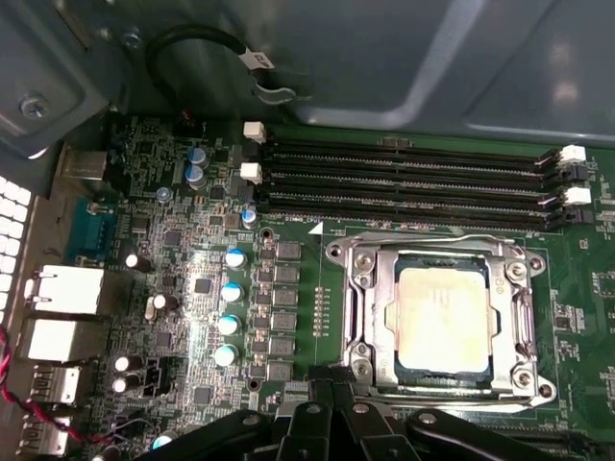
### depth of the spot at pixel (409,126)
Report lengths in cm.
Approx. 18.9 cm

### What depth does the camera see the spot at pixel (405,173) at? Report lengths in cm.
Approx. 18.3 cm

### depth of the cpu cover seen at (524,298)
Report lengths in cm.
Approx. 16.7 cm

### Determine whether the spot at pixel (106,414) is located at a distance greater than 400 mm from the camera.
No

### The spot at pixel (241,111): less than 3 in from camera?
No

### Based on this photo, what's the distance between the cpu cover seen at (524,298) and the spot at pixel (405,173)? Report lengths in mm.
Approx. 77 mm

